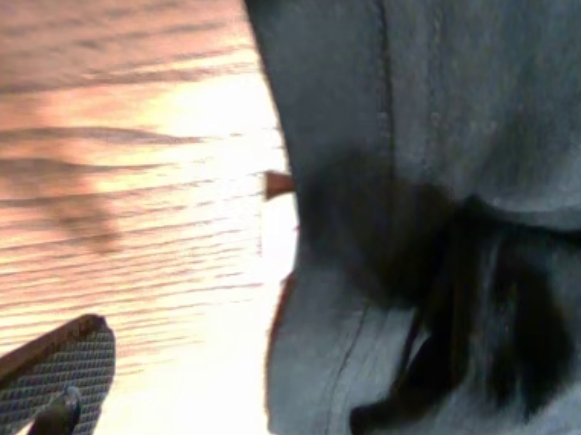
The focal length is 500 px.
In the wrist camera view, aligning the jaws with the cloth @ (549, 55) takes a move of 3.5 cm right and 5.2 cm up.
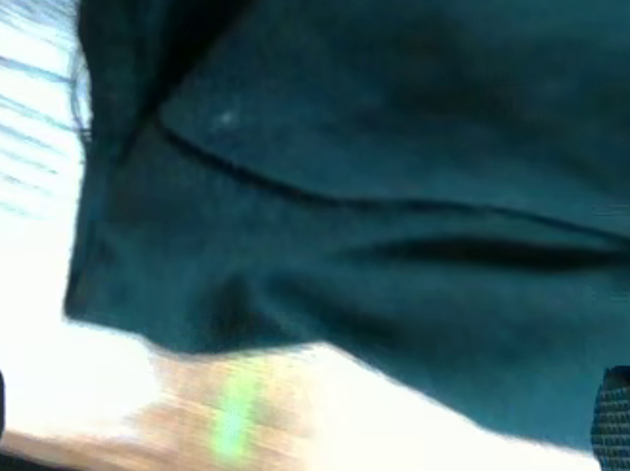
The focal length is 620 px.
In the wrist camera view, aligning the jaws with the cloth @ (498, 58) takes a move of 3.0 cm right and 4.6 cm up.
